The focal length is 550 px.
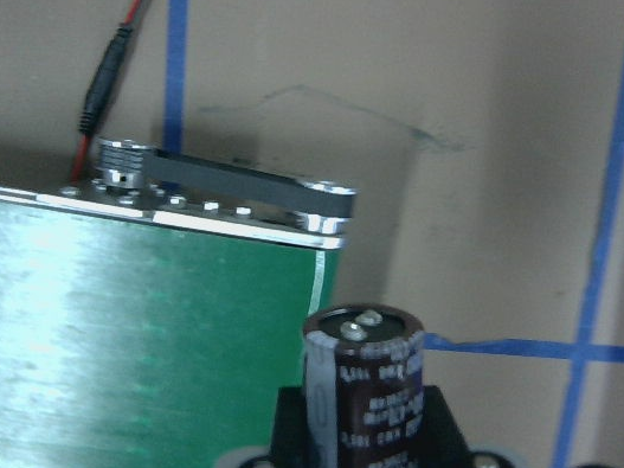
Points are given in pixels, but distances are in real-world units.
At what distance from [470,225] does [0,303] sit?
0.735ft

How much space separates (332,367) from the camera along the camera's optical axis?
0.134 m

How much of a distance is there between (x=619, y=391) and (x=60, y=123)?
1.103 feet

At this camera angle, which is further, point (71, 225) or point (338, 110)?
point (338, 110)

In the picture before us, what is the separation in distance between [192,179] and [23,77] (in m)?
0.118

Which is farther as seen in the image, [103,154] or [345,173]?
[345,173]

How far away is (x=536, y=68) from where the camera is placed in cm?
27.0

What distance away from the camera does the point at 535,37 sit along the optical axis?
0.876ft

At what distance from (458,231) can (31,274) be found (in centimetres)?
20.4

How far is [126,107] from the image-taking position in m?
0.280

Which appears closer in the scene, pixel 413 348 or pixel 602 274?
pixel 413 348

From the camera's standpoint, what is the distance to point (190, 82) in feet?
0.907

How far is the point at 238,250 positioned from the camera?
22.3 cm

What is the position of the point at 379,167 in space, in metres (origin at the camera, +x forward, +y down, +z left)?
(0.283, -0.035, -0.035)

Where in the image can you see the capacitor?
(366, 393)

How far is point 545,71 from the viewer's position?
0.887ft

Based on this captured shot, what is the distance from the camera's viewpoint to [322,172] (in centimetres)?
28.4

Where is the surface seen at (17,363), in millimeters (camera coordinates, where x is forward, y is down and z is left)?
(237, 55, 126)
